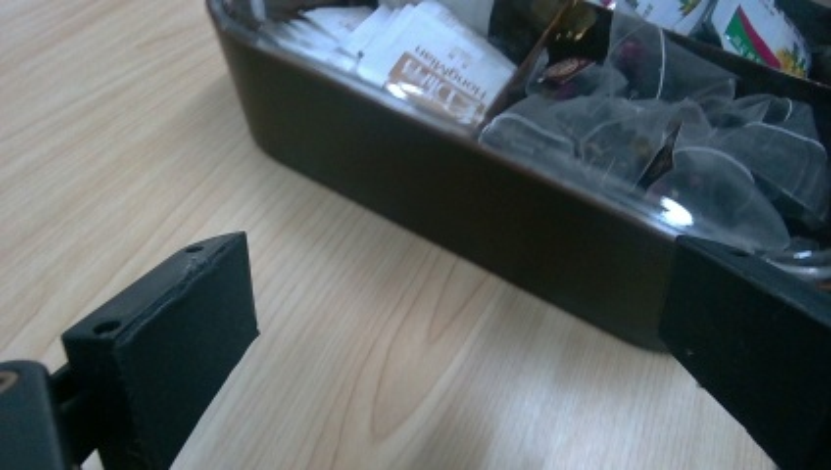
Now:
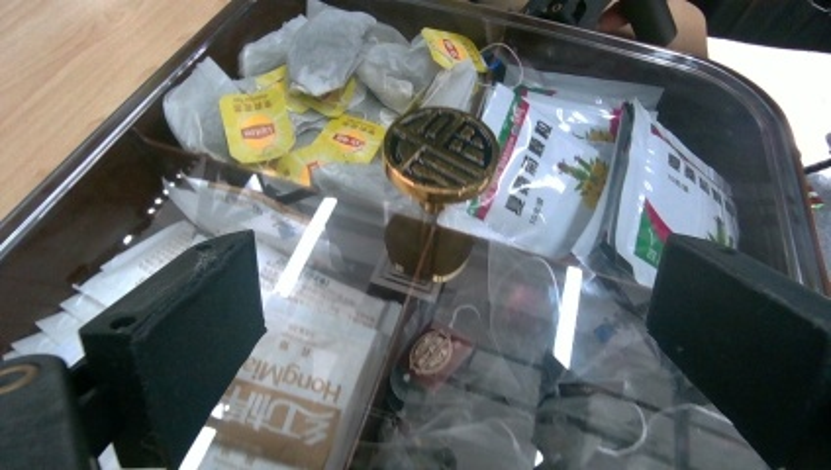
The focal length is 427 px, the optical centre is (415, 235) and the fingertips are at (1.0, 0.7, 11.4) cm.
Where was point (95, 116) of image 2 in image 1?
out of view
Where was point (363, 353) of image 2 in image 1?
[502, 80]
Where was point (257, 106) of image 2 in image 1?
out of view
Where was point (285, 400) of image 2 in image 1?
[448, 85]
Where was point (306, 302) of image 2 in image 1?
[467, 40]
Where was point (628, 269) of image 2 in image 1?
[718, 41]
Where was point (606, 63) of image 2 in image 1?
out of view
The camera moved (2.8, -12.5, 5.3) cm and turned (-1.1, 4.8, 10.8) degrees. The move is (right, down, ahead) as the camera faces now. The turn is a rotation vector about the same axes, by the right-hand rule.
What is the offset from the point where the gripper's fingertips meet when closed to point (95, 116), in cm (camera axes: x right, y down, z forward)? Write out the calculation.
Match in image 1: out of view, so can't triangulate
Depth ≈ 24.4 cm
Right of the camera ≈ -18.5 cm
Down from the camera ≈ -6.9 cm
From the fingertips = (right, down, depth) - fingertips = (-18.5, -6.9, 24.4) - (1.0, 0.7, 11.4) = (-19.5, -7.6, 13.0) cm
Between the fingers? no
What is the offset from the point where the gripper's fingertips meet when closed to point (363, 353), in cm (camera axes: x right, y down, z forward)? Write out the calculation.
Match in image 1: (502, 80)
Lens distortion: small
Without the rotation = (502, 80) rotated by (1.1, -4.8, -10.8) degrees = (435, 62)
Disparity in y = 62 - 353 = -291 px
Pixels from centre = 62 - 235 = -173 px
Depth = (focal length × move down - pixels from centre × move ahead) / disparity = (427 × (-12.5) - (-173) × 5.3) / (-291) = (-5337.5 - (-916.9)) / (-291) = -4420.6 / (-291) = 15.2 cm
Right of the camera = (x - centre x) × depth / focal length = (363 - 415) × 15.2 / 427 = -1.9 cm
Down from the camera = (y - centre y) × depth / focal length = (353 - 235) × 15.2 / 427 = 4.2 cm
From the fingertips = (right, down, depth) - fingertips = (-1.9, 4.2, 15.2) - (1.0, 0.7, 11.4) = (-2.9, 3.5, 3.8) cm
Between the fingers? no
